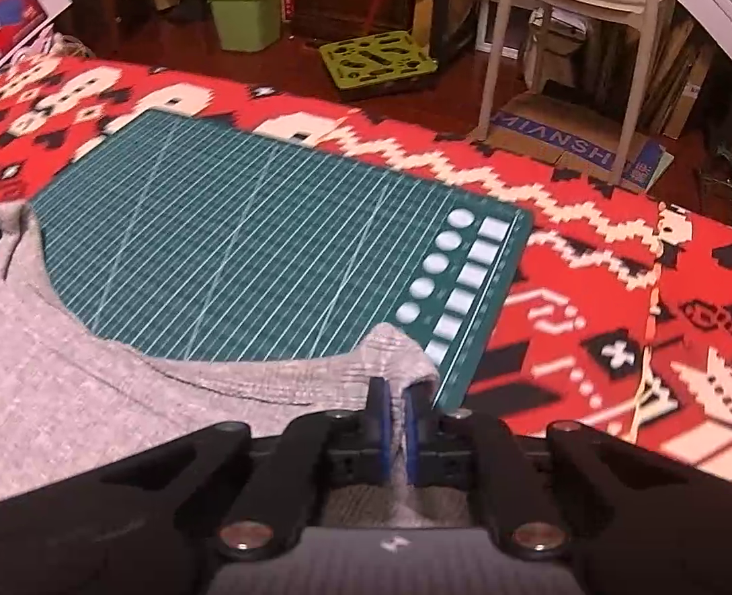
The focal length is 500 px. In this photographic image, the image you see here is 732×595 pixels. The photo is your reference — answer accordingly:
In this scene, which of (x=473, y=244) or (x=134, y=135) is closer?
(x=473, y=244)

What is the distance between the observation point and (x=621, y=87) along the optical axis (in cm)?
119.6

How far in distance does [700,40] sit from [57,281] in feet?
4.960

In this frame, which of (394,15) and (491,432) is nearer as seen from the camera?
(491,432)

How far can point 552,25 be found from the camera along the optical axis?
1239 millimetres

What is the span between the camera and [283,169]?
292 mm

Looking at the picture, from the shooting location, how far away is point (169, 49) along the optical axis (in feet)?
5.568

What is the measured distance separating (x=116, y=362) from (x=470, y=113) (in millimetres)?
1296

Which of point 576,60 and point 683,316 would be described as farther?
point 576,60

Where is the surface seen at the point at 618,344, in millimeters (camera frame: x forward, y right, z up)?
(206, 114, -23)

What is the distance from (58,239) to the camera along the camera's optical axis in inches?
10.02

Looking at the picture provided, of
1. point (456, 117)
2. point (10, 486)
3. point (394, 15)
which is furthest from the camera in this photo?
point (394, 15)

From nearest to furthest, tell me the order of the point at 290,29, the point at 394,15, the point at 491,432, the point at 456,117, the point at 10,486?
the point at 491,432
the point at 10,486
the point at 456,117
the point at 394,15
the point at 290,29

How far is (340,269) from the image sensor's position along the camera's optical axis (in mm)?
238

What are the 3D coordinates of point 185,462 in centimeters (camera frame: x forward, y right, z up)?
(7.7, -3.1, -2.8)

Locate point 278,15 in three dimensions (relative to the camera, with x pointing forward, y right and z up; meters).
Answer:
(1.595, -0.332, 1.021)

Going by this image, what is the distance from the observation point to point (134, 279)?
9.23 inches

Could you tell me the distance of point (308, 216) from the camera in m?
0.263

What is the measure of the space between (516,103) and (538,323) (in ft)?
4.201

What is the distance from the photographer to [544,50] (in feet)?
4.263

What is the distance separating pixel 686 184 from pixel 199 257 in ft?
4.239

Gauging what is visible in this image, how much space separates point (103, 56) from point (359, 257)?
6.626 ft

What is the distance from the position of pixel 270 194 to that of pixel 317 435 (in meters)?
0.210
